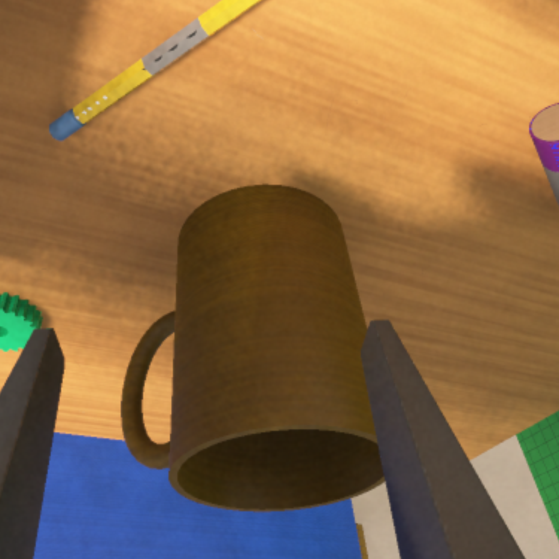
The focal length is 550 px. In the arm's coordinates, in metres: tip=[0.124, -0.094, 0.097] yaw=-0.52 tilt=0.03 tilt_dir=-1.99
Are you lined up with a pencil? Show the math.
Pencil: pixel (212, 21)
Spot straight below the gripper: (208, 50)
Gap right in the picture: about 0.001 m
Gap up in the picture: about 0.014 m
Picture right, in the arm's axes = (cos(yaw), sin(yaw)) = (cos(-0.52), sin(-0.52)) = (0.868, -0.497)
Picture up, in the arm's axes = (-sin(yaw), cos(yaw)) = (0.497, 0.868)
Move = gap right * picture right + gap up * picture up = 0.001 * (0.868, -0.497) + 0.014 * (0.497, 0.868) = (0.008, 0.012) m
Target = tip + move = (0.124, -0.094) + (0.008, 0.012) = (0.132, -0.082) m
Length of the move = sqrt(0.008^2 + 0.012^2) = 0.014 m
Lined up (within 0.02 m)? 0.014 < 0.02, so yes
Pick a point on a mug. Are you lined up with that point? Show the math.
Mug: pixel (261, 359)
Spot straight below the gripper: (208, 50)
Gap right in the picture: about 0.016 m
Gap up in the picture: about -0.066 m
Picture right, in the arm's axes = (cos(yaw), sin(yaw)) = (cos(-0.52), sin(-0.52)) = (0.868, -0.497)
Picture up, in the arm's axes = (-sin(yaw), cos(yaw)) = (0.497, 0.868)
Move = gap right * picture right + gap up * picture up = 0.016 * (0.868, -0.497) + (-0.066) * (0.497, 0.868) = (-0.019, -0.065) m
Target = tip + move = (0.124, -0.094) + (-0.019, -0.065) = (0.105, -0.159) m
Length of the move = sqrt((-0.019)^2 + (-0.065)^2) = 0.068 m
Lined up (within 0.02 m)? 0.068 >= 0.02, so no
